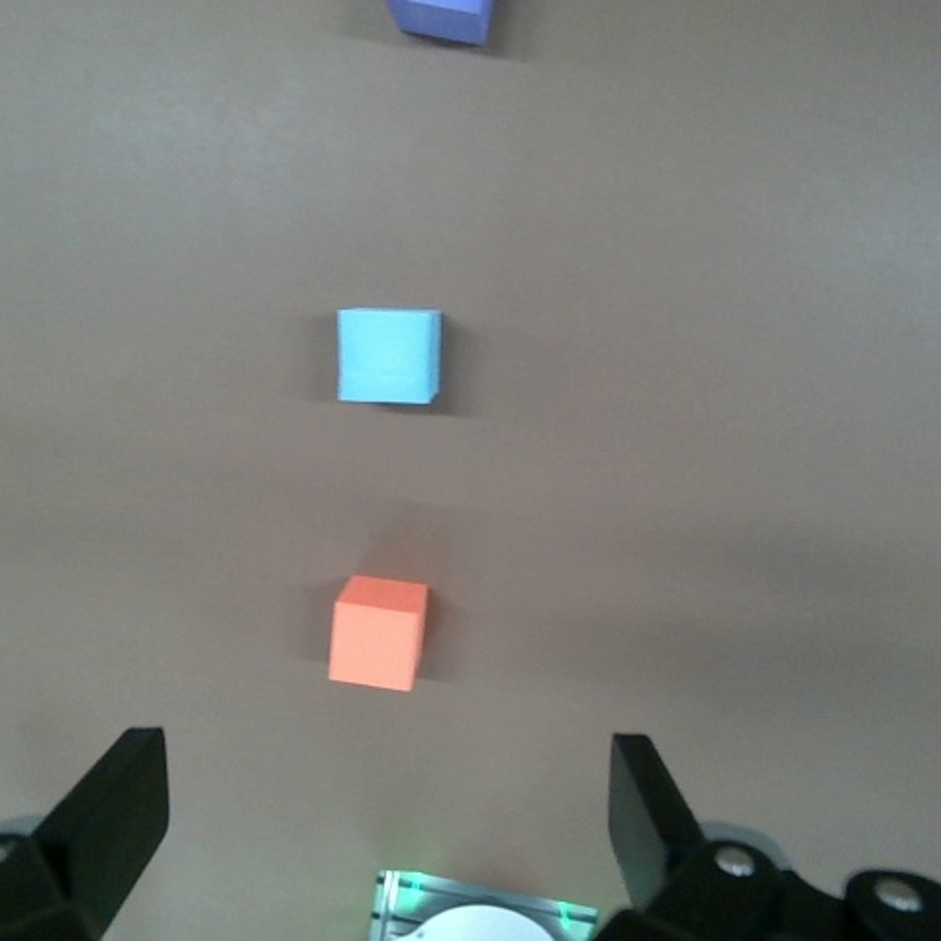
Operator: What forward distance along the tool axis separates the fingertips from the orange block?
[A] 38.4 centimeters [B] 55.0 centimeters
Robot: [A] 38.4 centimeters
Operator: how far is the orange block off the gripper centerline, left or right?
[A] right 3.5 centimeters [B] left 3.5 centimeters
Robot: [B] left 3.5 centimeters
